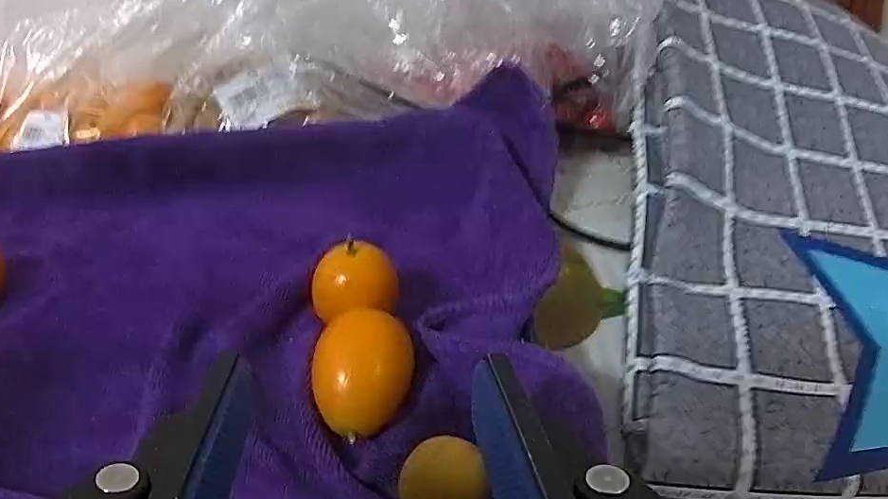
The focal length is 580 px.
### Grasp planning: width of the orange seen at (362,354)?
3 centimeters

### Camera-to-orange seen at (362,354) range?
17 centimeters

